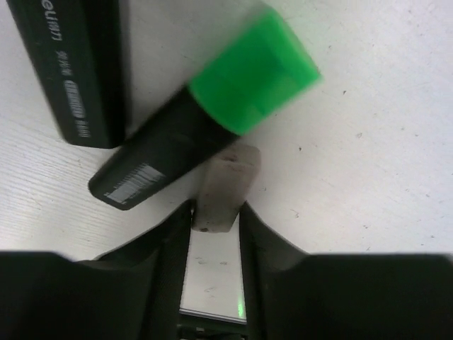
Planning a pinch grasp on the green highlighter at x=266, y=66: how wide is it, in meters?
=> 0.024
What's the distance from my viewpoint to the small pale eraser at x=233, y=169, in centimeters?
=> 11.5
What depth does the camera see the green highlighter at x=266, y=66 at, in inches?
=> 3.1
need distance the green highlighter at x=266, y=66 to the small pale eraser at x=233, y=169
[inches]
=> 1.9
